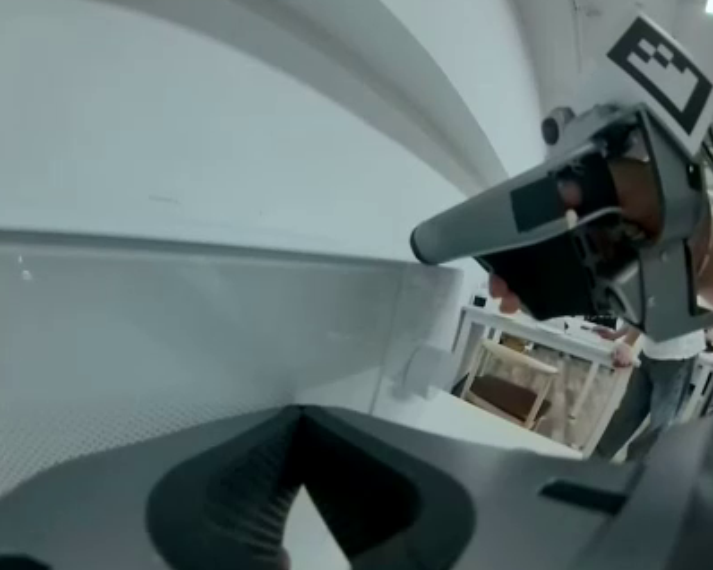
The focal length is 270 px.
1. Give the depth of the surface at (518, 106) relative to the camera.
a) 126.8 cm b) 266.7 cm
a
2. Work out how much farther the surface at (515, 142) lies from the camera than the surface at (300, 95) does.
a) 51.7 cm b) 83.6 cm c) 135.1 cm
b
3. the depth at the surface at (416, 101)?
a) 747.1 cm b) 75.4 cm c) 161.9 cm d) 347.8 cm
b
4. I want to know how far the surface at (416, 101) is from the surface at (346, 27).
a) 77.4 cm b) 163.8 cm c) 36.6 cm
c
